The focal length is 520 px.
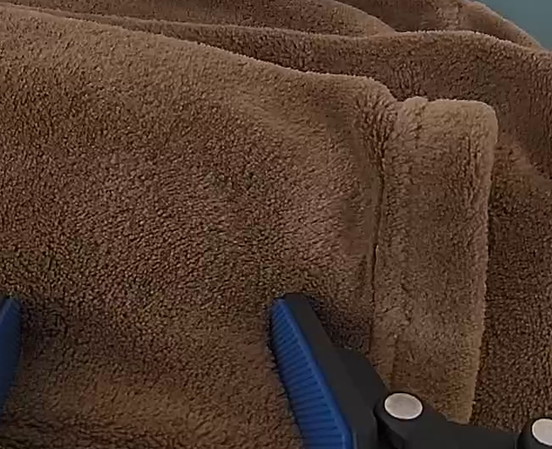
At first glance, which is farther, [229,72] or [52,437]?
[229,72]

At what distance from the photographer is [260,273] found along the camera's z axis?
0.117m

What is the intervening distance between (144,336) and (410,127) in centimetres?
7.9

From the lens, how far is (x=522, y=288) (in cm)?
12.9

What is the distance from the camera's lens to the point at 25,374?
101 millimetres

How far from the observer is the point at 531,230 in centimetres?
13.5

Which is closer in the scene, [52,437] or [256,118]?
[52,437]

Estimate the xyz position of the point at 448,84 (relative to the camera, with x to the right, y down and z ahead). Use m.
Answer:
(0.058, -0.043, 0.161)

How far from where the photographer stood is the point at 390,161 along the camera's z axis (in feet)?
0.405

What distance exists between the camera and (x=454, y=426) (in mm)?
83

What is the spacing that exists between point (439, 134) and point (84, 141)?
0.287 ft

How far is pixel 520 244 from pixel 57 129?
12.8cm

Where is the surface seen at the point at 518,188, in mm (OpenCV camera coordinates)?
(71, -8, 140)

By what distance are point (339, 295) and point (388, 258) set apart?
14 mm

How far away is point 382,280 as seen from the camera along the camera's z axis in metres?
0.116

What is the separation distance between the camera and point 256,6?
20.2cm

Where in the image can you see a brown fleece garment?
(103, 125)
